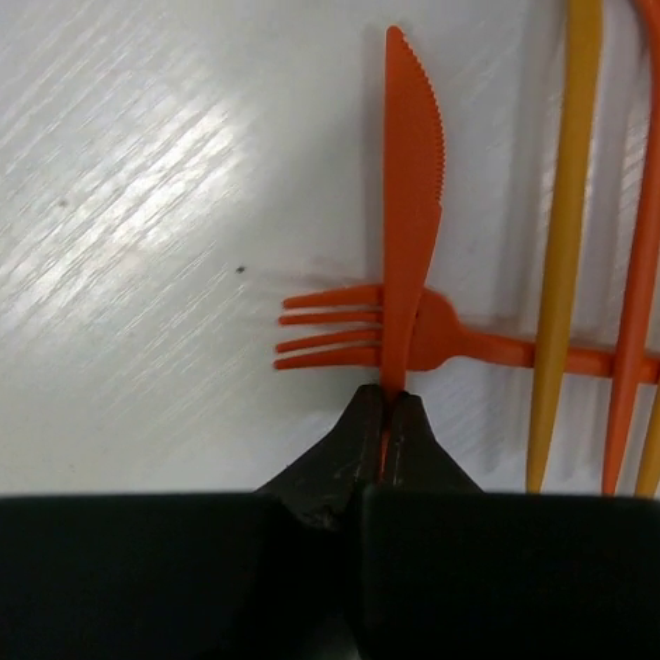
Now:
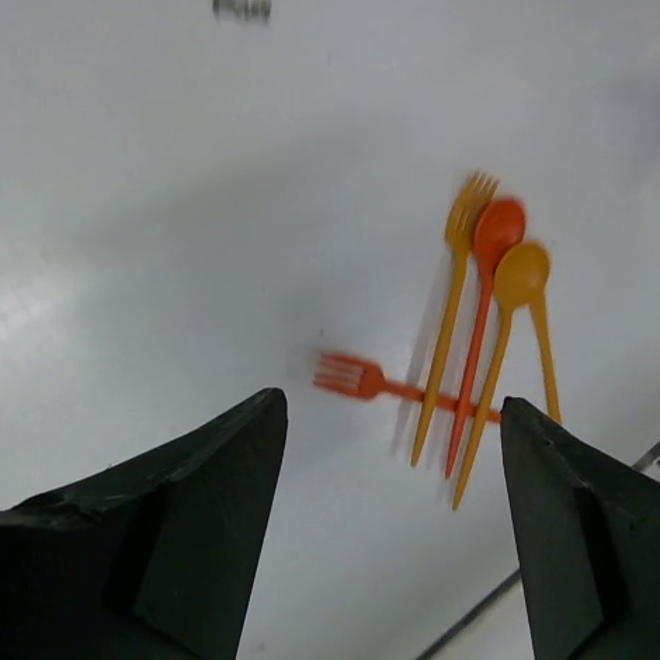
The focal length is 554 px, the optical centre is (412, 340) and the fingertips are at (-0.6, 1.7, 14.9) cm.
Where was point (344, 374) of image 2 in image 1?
[347, 330]
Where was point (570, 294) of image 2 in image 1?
out of view
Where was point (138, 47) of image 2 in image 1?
out of view
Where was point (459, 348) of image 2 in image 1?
[607, 236]
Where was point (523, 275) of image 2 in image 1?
out of view
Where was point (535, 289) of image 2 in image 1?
out of view
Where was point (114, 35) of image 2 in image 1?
out of view
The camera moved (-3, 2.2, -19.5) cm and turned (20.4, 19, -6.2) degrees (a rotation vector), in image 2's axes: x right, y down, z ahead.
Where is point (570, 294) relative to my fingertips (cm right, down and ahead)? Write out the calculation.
In image 1: out of view, so can't triangulate
Depth by eye ≈ 38.5 cm
Right of the camera = (x - centre x) * depth / focal length = (570 - 412) * 38.5 / 554 = 11.0 cm
Down from the camera = (y - centre y) * depth / focal length = (294 - 340) * 38.5 / 554 = -3.2 cm
From the fingertips = (right, down, depth) - fingertips = (11.0, -3.2, 38.5) - (-0.6, 1.7, 14.9) = (11.6, -4.9, 23.6) cm
Would closing now pinch that exact spot? no
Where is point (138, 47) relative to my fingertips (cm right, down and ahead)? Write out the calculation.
In image 1: out of view, so can't triangulate
Depth by eye ≈ 24.5 cm
Right of the camera ≈ -12.3 cm
Down from the camera ≈ -13.2 cm
From the fingertips = (right, down, depth) - fingertips = (-12.3, -13.2, 24.5) - (-0.6, 1.7, 14.9) = (-11.7, -14.9, 9.6) cm
Would closing now pinch that exact spot? no
